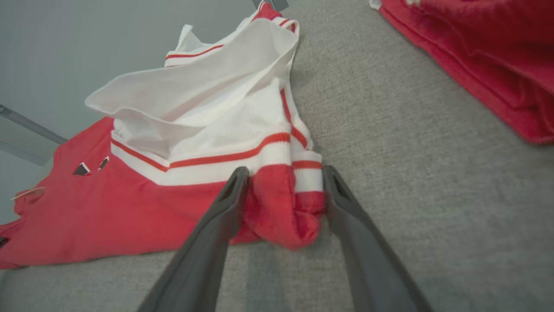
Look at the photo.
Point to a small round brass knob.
Not in frame.
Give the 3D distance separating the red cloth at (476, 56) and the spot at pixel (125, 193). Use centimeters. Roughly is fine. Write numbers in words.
Twenty-one centimetres.
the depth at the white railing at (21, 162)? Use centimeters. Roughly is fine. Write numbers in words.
Not in this picture.
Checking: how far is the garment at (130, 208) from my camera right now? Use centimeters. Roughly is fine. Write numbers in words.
Fourteen centimetres.
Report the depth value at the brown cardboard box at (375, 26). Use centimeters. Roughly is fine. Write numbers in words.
No brown cardboard box in this image.
